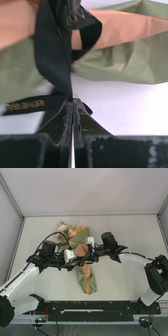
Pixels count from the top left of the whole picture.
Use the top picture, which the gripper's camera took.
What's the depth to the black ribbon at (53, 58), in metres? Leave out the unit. 0.146
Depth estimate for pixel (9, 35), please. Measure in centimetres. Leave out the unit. 18.0
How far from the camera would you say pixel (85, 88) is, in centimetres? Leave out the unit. 28.1
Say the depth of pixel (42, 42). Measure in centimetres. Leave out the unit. 14.6
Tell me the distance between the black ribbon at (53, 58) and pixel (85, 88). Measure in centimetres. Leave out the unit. 14.0
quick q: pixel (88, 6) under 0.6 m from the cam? yes
